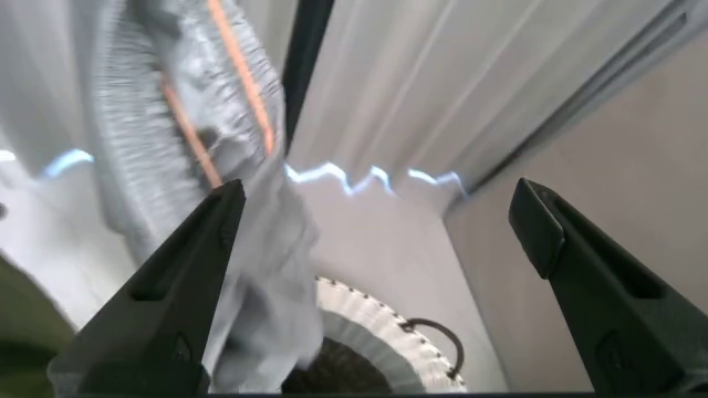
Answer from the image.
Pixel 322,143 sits 1.28 metres from the camera.
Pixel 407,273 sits 1.37 metres from the camera.
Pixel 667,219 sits 0.89 metres from the camera.
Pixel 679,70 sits 0.89 metres from the camera.
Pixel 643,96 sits 0.96 metres from the camera.
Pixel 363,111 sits 1.17 metres from the camera.
